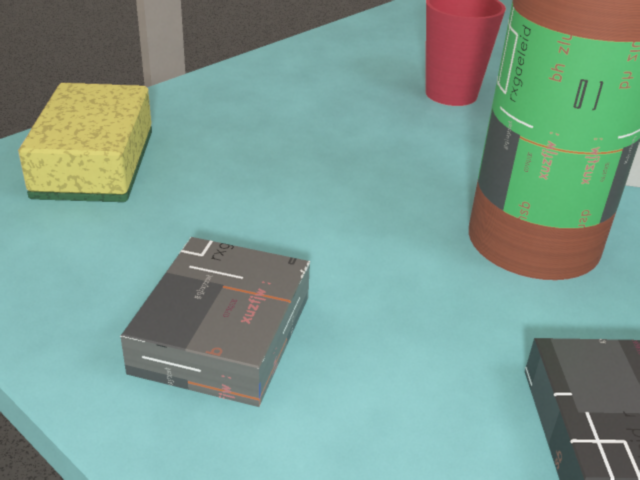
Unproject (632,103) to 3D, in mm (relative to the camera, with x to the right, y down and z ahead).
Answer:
(168, -73, 409)

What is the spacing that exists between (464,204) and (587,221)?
0.107 meters

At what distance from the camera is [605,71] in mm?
394

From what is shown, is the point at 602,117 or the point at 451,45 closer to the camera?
the point at 602,117

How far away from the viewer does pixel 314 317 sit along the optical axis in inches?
17.28

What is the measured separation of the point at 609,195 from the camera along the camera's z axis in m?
0.447

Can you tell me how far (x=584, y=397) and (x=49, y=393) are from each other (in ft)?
0.861

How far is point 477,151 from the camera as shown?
0.605 meters

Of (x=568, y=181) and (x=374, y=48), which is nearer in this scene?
(x=568, y=181)

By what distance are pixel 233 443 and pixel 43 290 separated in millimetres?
161

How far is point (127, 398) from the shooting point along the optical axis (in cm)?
38.4

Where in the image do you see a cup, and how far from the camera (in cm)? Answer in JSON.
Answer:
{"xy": [459, 47], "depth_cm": 63.1}

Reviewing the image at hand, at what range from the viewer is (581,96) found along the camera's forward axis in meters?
0.404

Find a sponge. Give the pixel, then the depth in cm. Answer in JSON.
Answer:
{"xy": [87, 143], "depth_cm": 50.9}

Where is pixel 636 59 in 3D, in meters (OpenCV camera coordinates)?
(0.163, -0.093, 0.392)

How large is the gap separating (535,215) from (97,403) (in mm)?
267

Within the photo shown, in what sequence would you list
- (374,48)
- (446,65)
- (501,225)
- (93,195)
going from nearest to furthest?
1. (501,225)
2. (93,195)
3. (446,65)
4. (374,48)

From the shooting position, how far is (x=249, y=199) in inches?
21.06

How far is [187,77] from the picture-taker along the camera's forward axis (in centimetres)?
69.2
